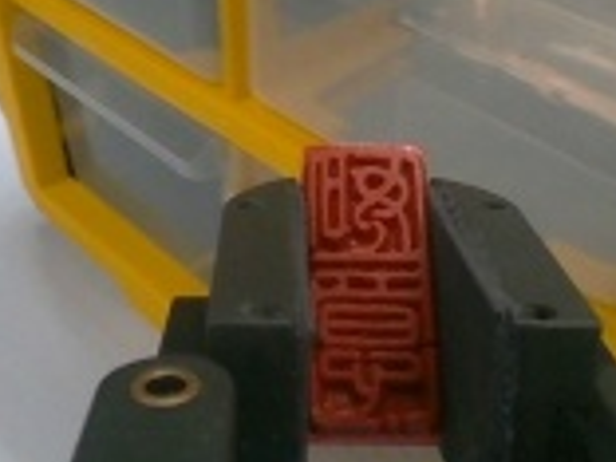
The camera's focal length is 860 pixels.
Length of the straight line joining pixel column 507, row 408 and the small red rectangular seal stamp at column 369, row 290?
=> Roughly 2.4 cm
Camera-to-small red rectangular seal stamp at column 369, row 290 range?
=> Roughly 9.5 cm
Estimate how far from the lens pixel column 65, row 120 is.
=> Roughly 34.2 cm
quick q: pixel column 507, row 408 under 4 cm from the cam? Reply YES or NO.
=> NO
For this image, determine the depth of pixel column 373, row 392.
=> Roughly 9.1 cm
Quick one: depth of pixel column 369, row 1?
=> Roughly 18.8 cm
